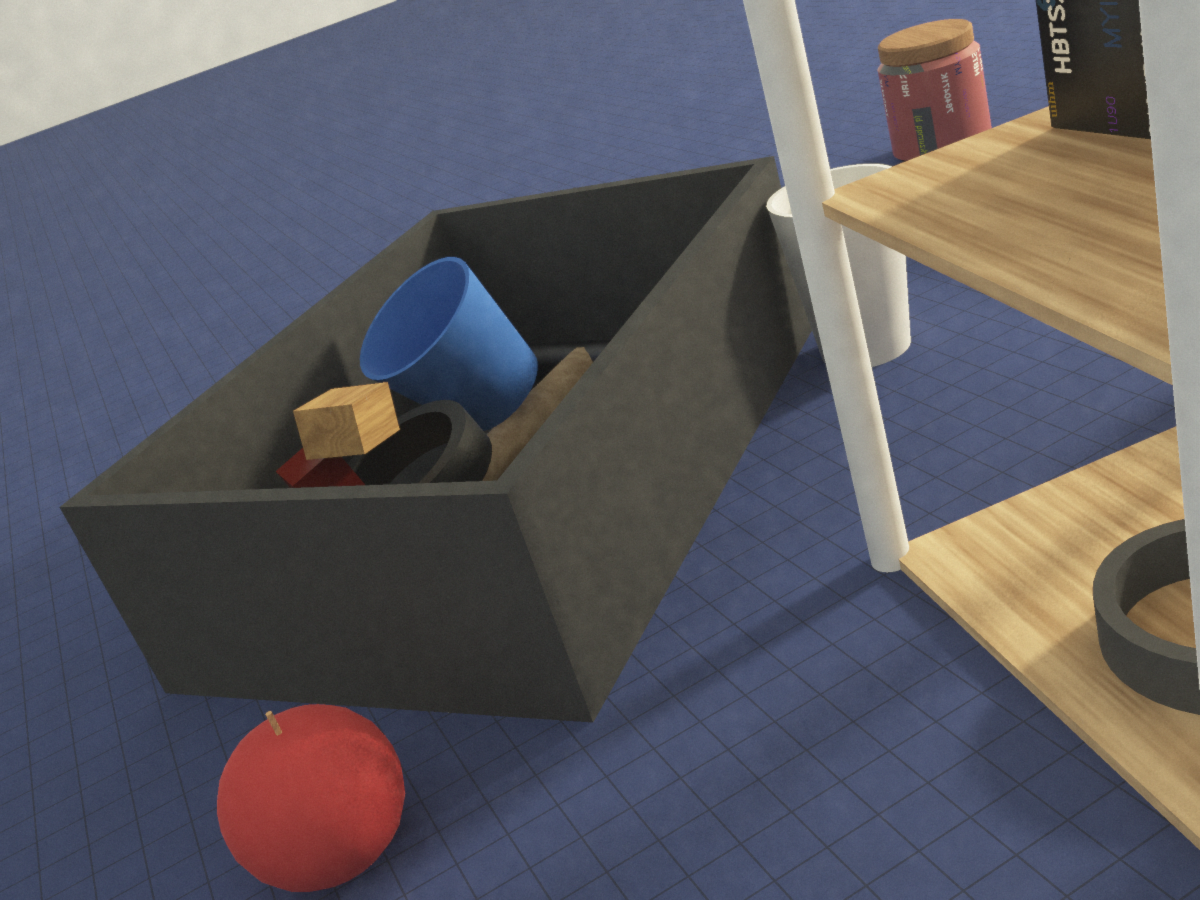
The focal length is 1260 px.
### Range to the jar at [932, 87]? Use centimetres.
101.3 centimeters

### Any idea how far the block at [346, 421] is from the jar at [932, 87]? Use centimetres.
60.8 centimeters

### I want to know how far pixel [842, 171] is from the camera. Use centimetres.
77.3 centimeters

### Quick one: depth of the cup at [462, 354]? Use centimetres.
73.3 centimeters

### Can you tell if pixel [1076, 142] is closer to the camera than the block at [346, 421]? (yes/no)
yes

